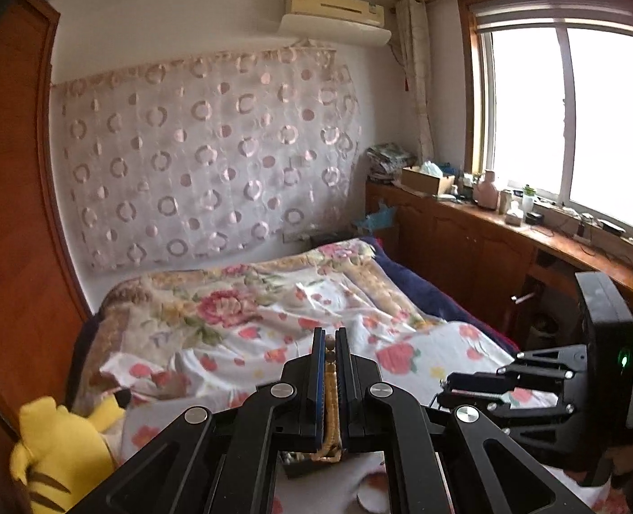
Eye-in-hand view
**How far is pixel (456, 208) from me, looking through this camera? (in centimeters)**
148.9 centimeters

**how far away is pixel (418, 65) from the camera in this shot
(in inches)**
65.7 inches

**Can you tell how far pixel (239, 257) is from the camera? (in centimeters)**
212.2 centimeters

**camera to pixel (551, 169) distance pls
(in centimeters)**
122.8 centimeters

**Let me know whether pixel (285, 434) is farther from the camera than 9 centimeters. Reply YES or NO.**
NO

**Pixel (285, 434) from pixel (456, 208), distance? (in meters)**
1.690 meters

